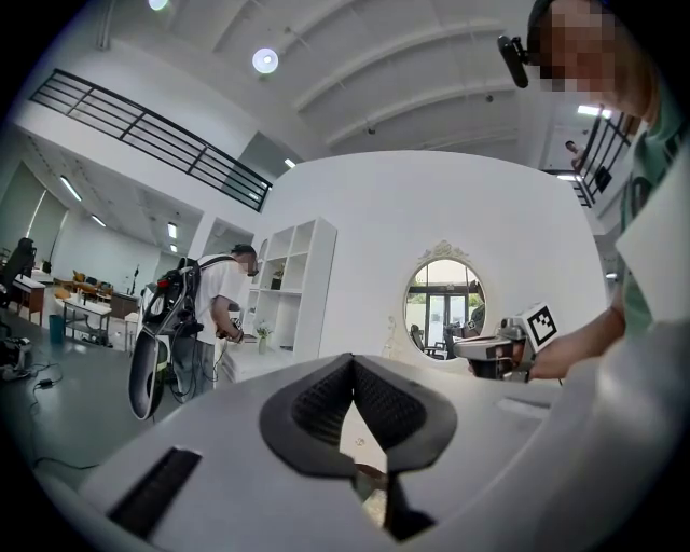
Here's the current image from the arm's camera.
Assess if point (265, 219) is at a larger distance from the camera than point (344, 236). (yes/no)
yes
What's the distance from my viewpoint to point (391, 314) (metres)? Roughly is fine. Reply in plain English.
Depth: 0.97 meters.
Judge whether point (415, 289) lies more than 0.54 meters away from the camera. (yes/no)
yes
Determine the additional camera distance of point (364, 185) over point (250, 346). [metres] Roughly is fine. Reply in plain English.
Point (364, 185) is farther by 0.30 meters.
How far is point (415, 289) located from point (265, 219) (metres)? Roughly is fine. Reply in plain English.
Just about 2.81 meters.
